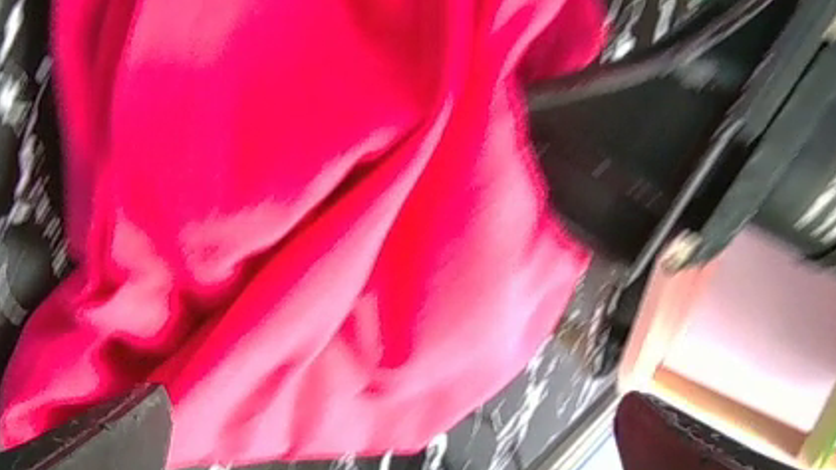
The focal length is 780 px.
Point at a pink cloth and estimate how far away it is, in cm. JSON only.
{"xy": [306, 18], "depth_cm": 19.1}
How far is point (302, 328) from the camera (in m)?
0.21
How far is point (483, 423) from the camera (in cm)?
52.4
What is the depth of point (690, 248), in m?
0.24
